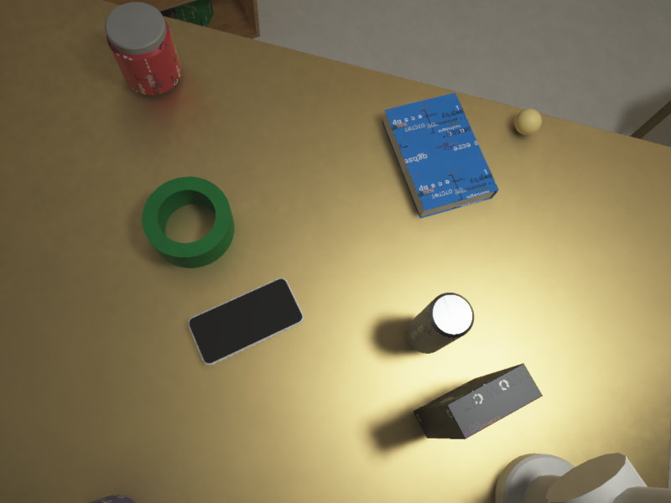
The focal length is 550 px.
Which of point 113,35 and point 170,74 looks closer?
point 113,35

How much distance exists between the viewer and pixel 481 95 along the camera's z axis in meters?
1.932

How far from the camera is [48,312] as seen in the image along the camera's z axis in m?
0.719

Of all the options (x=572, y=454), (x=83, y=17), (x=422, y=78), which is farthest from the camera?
(x=422, y=78)

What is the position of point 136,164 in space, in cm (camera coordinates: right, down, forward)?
(-29.0, -12.6, 79.4)

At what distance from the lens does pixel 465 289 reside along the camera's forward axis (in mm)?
770

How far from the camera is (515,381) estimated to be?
0.567 meters

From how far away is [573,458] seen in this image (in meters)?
0.708

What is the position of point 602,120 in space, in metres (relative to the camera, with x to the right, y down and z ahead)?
(0.947, -0.465, 1.935)

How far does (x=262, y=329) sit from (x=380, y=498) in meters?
0.258

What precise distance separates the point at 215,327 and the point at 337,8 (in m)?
1.633

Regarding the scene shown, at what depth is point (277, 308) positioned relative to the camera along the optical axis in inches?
28.88

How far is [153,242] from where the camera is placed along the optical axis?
70.9 cm

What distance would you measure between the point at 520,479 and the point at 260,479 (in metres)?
0.317

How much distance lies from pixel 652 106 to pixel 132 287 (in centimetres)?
196.1

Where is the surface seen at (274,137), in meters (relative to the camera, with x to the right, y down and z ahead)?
(-0.092, -0.172, 0.825)

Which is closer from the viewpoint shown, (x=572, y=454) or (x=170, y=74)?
(x=572, y=454)

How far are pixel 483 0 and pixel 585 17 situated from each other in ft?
1.302

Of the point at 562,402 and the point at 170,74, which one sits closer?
the point at 562,402

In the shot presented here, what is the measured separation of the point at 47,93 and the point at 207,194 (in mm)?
318

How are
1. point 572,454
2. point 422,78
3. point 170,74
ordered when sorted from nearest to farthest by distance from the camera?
point 572,454, point 170,74, point 422,78

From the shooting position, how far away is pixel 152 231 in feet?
2.342

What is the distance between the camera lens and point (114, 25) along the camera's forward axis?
740mm
